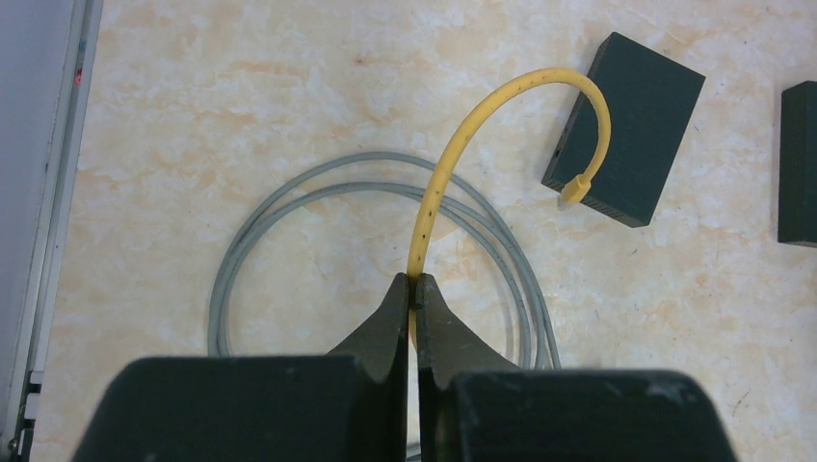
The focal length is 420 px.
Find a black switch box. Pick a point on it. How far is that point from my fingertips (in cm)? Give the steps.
Where the fingertips would meet: pixel (415, 285), depth ≈ 14.9 cm
Black switch box: pixel (798, 103), depth ≈ 40.3 cm
Ahead = object depth - fingertip depth = 40.3 - 14.9 = 25.4 cm
Right of the fingertips ≈ 37.5 cm
Down from the fingertips ≈ -14.4 cm
Total distance = √(ahead² + right² + down²) = √(25.4² + 37.5² + (-14.4)²) = 47.5 cm
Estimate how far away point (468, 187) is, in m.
0.386
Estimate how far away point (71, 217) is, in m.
0.360
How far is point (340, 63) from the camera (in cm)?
39.2
